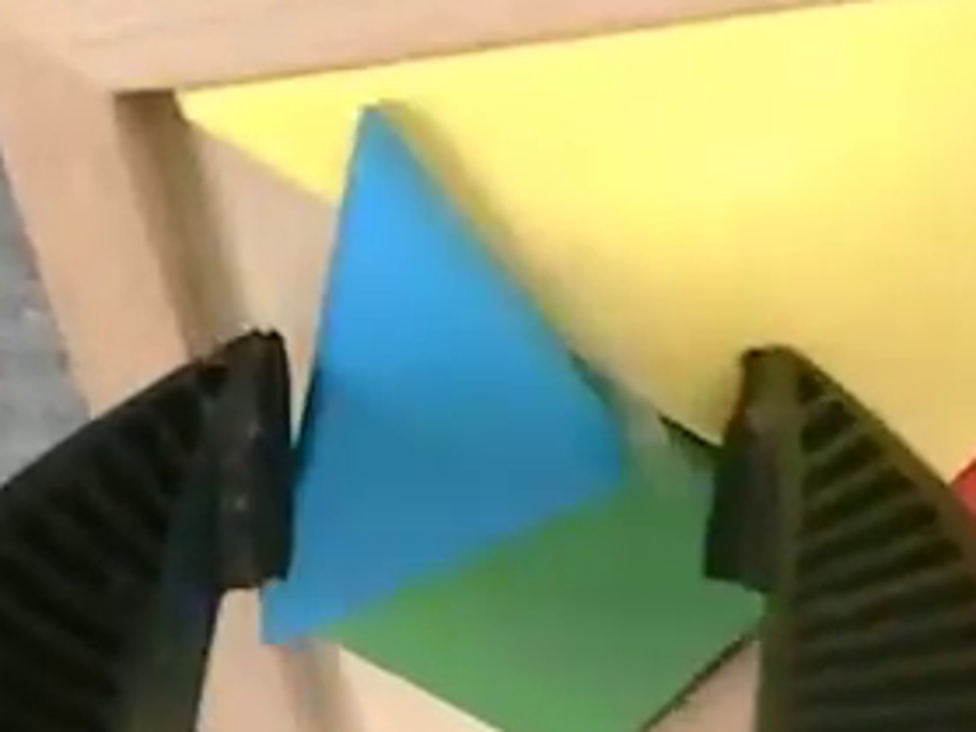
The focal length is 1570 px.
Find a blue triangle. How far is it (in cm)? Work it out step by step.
Pixel: (414, 390)
Opposite edges: (311, 373), (620, 434)
Size in pixels = √((620 − 311)² + (434 − 373)²) = 315 px
Physical size ≈ 2.4 cm
Distance = focal length × physical size / size in pixels = 1570 × 2.4 / 315 = 12.0 cm
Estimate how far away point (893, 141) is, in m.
0.12
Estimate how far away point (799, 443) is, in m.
0.11
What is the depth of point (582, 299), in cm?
12.3
